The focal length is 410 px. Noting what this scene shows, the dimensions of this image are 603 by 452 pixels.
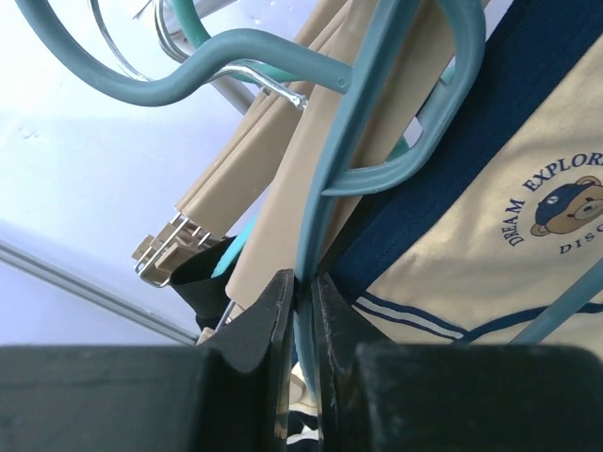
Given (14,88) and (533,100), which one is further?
(14,88)

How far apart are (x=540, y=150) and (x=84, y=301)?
1021 mm

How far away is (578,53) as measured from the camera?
10.8cm

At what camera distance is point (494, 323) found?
180 millimetres

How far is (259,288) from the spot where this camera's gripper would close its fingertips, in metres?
0.02

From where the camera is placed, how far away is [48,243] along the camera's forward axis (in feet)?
2.74

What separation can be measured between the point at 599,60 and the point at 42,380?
140 mm

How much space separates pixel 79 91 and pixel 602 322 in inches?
24.79

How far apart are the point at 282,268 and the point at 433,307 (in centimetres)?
6.8

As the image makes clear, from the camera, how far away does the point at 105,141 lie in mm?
625

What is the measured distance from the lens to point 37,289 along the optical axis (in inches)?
34.66

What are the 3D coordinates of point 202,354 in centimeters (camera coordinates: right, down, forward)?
(-0.8, 1.1, 3.5)

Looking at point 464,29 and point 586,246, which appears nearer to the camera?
point 464,29

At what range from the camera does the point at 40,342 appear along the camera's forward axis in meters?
0.85

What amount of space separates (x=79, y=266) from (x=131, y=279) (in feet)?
0.36

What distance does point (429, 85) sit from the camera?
10.7cm

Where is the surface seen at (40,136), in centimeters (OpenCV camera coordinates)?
(-40.0, -13.8, 62.8)

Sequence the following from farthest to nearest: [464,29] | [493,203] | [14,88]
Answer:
[14,88] → [493,203] → [464,29]

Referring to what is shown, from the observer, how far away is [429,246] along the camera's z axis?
5.61 inches

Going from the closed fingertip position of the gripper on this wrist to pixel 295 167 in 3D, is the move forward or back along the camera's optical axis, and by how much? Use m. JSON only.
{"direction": "back", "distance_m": 0.023}

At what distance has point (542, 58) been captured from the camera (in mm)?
108

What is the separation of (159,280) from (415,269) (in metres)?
0.17

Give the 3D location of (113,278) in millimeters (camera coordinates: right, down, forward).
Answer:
(-420, 117, 916)

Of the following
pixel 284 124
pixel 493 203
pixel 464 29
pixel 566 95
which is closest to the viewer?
pixel 464 29

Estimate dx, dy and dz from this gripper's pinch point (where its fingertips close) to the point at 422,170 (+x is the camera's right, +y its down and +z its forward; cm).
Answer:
(3.8, -3.7, -2.1)

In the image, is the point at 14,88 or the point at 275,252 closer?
the point at 275,252

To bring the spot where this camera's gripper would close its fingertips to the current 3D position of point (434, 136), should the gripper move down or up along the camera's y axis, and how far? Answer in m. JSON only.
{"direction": "up", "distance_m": 0.044}
